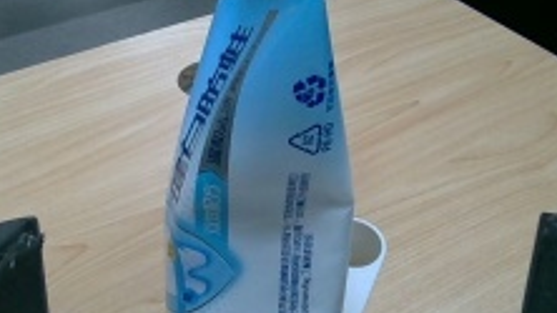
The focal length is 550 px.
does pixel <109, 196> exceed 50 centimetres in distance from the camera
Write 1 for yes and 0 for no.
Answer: 0
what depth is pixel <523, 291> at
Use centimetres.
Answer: 28.2 centimetres.
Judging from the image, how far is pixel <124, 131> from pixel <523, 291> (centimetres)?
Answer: 25.5 centimetres.
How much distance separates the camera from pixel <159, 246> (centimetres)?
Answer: 29.0 centimetres.
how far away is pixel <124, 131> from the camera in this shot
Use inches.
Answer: 14.1 inches.
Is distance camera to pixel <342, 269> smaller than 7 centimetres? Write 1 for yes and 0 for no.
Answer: 0
